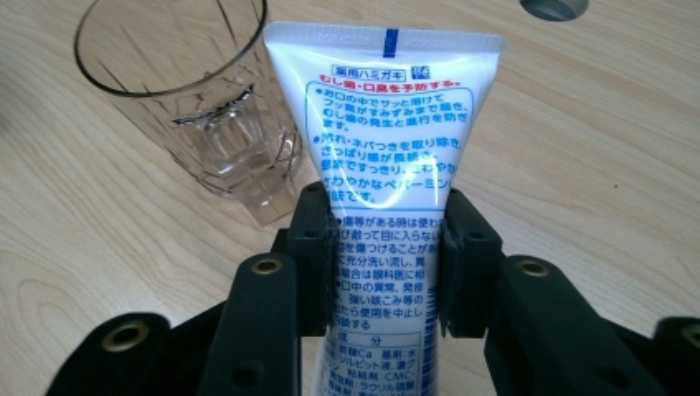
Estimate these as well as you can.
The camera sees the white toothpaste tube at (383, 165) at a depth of 8.4 cm.
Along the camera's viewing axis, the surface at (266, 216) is 21.1 cm out.
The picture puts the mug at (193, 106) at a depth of 12.9 cm.
